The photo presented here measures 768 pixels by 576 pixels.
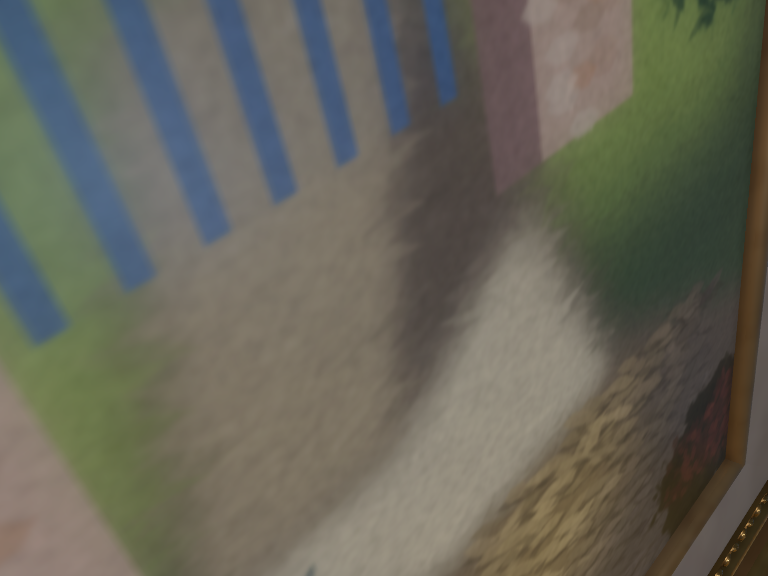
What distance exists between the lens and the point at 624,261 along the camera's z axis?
0.243 m

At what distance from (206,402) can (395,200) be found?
0.059 m

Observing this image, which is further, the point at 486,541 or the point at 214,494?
the point at 486,541

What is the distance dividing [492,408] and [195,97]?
0.429 ft

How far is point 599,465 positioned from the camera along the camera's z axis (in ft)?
0.911

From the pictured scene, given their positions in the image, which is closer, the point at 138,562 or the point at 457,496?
the point at 138,562

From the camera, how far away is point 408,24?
14.3 cm

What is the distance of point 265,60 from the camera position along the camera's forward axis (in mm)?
122

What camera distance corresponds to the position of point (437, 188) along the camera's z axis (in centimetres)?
16.3

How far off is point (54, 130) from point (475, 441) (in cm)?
14.6

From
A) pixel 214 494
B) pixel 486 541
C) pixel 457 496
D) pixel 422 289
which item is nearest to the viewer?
pixel 214 494

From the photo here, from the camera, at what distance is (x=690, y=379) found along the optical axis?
32.6 cm

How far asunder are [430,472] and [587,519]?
121mm

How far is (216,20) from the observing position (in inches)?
4.48

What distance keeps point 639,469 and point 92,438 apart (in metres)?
0.257

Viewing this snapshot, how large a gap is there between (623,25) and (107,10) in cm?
15.1

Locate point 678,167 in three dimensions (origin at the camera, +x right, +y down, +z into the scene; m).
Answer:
(0.106, -0.043, 0.253)

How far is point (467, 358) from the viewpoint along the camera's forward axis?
0.628 feet

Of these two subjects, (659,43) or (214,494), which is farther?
(659,43)

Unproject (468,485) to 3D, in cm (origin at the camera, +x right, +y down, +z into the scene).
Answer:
(2.5, 5.9, 21.1)

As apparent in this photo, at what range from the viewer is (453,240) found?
0.173 metres

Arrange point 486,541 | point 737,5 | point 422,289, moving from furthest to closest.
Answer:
point 737,5 > point 486,541 > point 422,289

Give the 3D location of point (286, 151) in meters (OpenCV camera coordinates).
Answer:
(-0.018, -0.025, 0.131)
